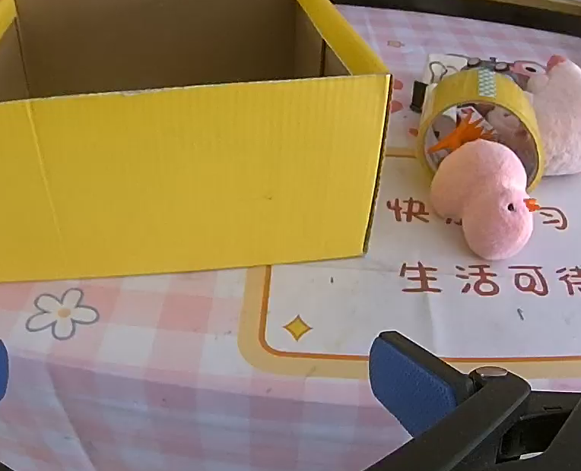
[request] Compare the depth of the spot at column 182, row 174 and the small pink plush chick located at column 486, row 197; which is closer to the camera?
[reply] The spot at column 182, row 174.
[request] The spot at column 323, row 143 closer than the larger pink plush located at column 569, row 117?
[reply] Yes.
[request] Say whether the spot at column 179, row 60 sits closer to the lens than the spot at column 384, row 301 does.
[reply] No.
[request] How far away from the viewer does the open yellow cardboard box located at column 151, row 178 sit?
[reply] 275 mm.
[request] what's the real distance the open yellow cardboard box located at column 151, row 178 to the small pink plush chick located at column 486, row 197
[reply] 194 mm.
